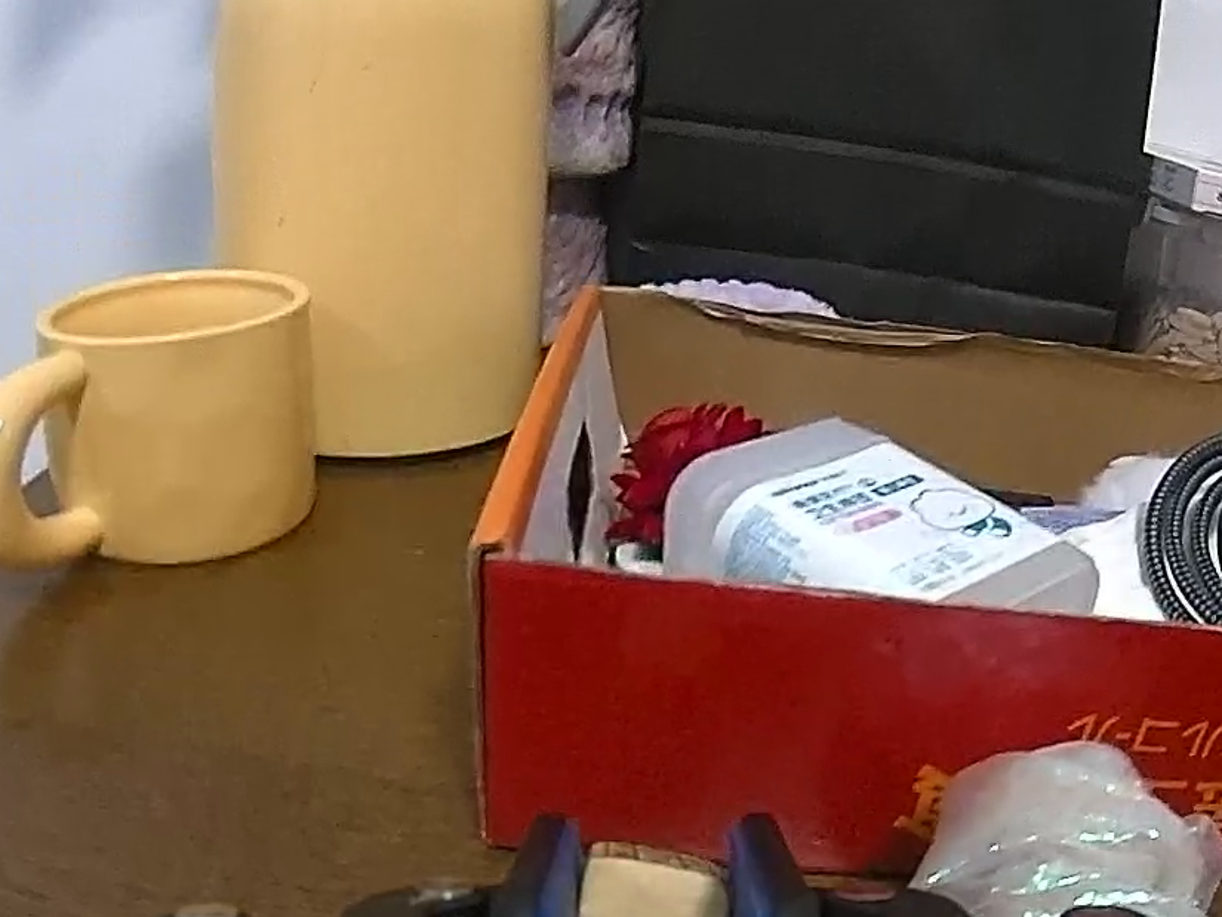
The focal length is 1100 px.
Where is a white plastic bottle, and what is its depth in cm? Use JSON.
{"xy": [819, 505], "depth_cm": 23.8}
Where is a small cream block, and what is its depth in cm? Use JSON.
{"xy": [664, 899], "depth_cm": 13.1}
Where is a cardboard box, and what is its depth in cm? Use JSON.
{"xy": [648, 705], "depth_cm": 20.7}
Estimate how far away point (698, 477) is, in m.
0.252
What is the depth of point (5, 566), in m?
0.290
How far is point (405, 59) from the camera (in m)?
0.351
